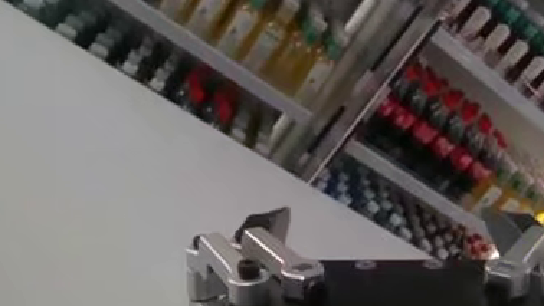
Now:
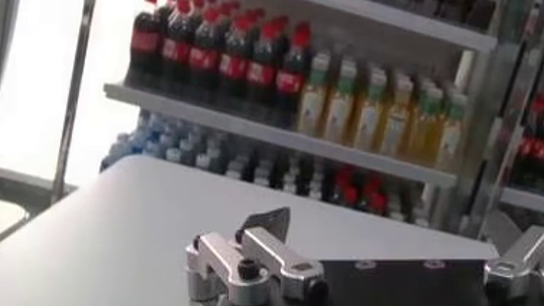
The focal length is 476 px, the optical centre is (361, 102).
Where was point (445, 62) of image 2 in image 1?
[345, 2]
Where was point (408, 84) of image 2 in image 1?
[294, 4]
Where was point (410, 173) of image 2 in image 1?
[270, 97]
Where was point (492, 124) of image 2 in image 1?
[363, 75]
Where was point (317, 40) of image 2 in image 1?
out of view
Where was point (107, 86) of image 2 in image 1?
out of view
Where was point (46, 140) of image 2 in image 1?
out of view
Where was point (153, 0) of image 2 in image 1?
out of view
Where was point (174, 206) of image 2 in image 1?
out of view
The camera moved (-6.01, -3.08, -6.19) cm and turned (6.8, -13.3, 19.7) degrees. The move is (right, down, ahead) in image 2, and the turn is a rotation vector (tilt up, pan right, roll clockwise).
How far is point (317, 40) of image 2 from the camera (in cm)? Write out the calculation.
Same point in image 1: out of view, so can't triangulate
Depth ≈ 142.4 cm
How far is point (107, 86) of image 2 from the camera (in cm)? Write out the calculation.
Same point in image 1: out of view, so can't triangulate
Depth ≈ 114.2 cm
